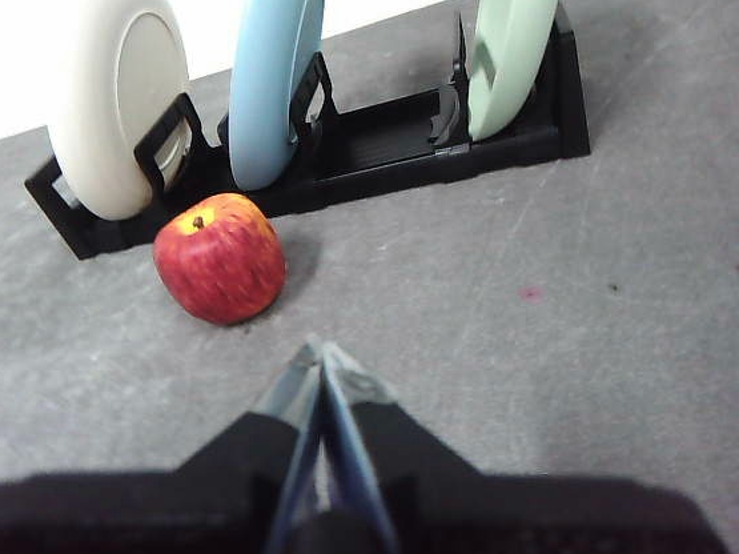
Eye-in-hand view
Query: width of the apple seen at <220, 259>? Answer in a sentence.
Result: It's about 6.7 centimetres across.
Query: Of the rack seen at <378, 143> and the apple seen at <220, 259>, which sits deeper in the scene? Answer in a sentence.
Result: The more distant is the rack.
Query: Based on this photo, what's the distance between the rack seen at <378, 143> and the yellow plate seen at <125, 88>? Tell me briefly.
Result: Roughly 19.0 centimetres.
